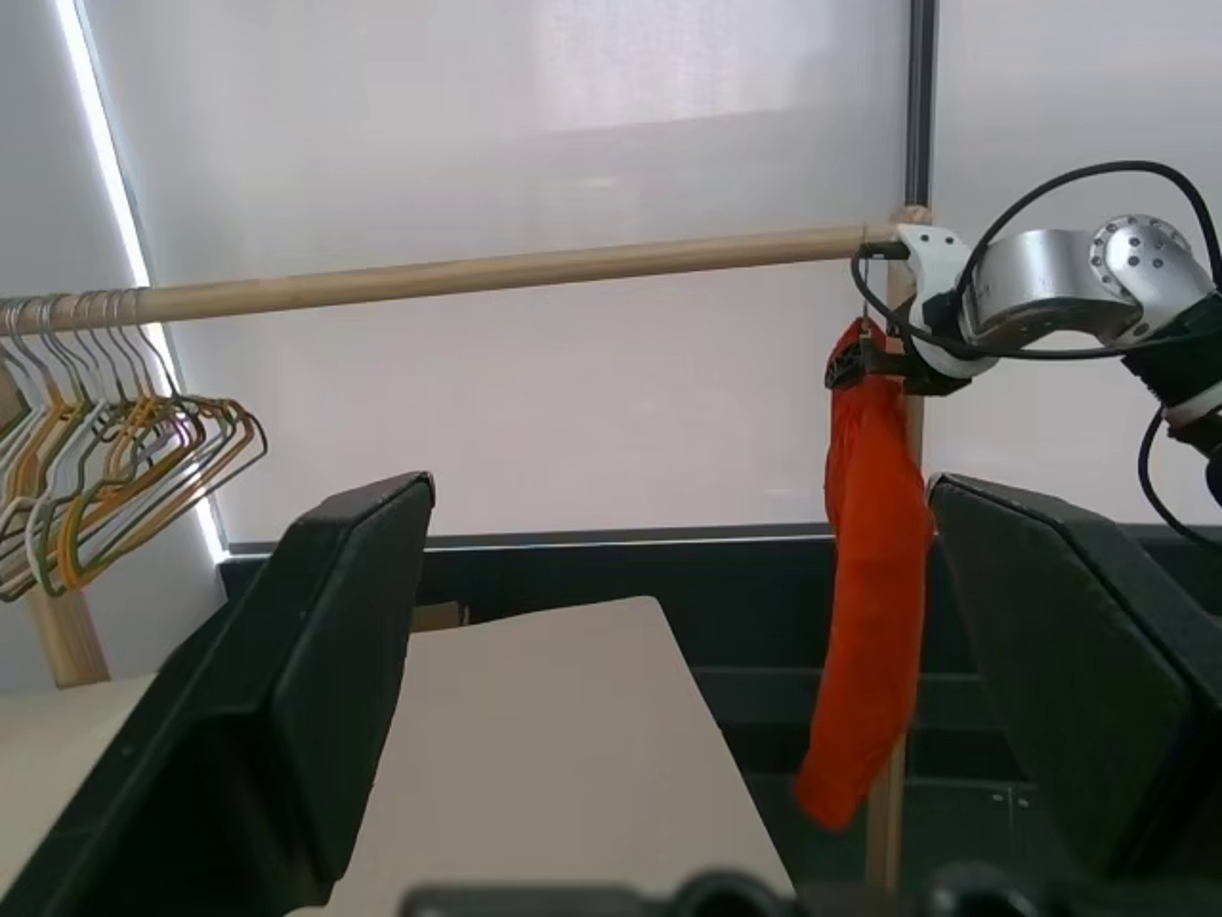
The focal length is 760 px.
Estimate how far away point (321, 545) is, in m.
0.077
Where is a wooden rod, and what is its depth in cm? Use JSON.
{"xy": [495, 272], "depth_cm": 61.9}
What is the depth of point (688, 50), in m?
1.077
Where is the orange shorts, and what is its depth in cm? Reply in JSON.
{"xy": [869, 591], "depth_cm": 60.2}
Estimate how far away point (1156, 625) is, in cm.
6.6
